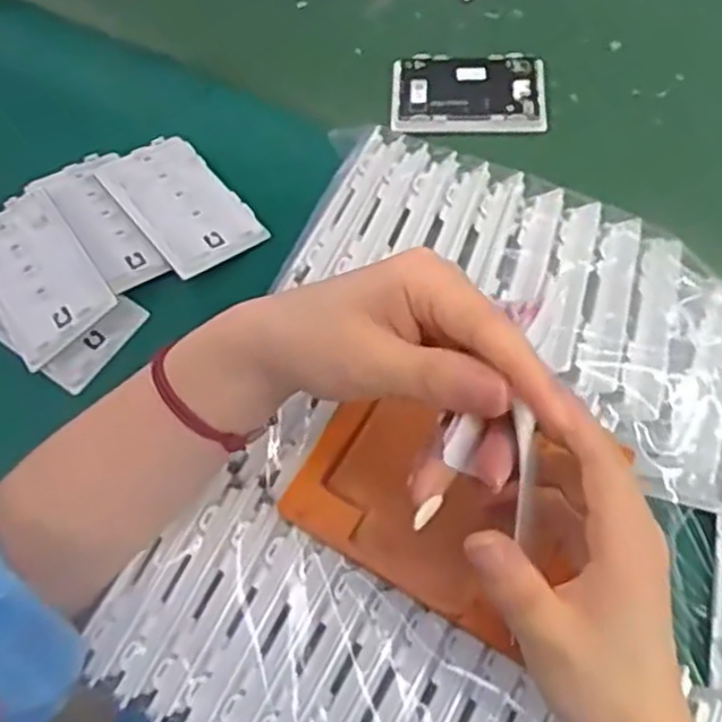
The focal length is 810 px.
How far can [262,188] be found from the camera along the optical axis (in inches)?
20.26

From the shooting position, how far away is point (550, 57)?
56.0 centimetres

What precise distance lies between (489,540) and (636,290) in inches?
8.81

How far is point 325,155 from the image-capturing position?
50.3cm

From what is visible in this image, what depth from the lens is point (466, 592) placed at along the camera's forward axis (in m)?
0.35

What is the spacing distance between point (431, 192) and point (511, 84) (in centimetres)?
14.4

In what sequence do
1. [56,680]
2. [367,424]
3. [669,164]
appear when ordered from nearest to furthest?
[56,680]
[367,424]
[669,164]

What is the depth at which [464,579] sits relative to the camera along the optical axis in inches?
13.73

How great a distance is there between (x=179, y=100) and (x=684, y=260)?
336 millimetres

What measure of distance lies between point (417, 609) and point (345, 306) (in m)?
0.16

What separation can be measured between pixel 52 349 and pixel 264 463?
0.486ft

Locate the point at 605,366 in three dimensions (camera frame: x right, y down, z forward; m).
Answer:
(0.125, 0.003, 0.407)

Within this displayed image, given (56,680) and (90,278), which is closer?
(56,680)

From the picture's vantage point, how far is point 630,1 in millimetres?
577

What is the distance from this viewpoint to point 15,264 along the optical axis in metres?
0.47

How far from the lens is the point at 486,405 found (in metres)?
0.24

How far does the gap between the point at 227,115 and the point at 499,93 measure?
183 mm

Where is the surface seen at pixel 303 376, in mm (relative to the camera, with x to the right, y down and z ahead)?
(-21, 6, 296)

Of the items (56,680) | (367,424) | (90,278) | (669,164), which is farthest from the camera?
(669,164)

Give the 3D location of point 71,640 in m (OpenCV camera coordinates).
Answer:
(-0.117, 0.113, 0.337)

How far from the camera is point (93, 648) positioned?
355mm

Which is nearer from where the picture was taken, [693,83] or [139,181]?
[139,181]

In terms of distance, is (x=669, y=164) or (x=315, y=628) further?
(x=669, y=164)
